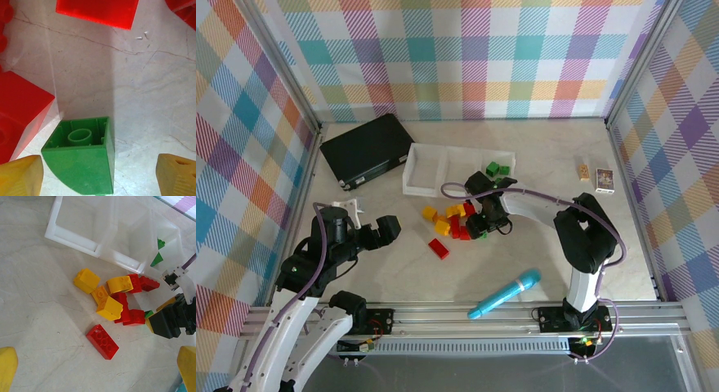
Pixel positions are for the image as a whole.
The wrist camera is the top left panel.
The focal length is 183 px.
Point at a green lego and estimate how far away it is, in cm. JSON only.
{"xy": [81, 157], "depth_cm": 8.5}
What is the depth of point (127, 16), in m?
0.072
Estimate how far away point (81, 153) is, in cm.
8.4
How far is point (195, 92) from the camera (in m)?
0.100
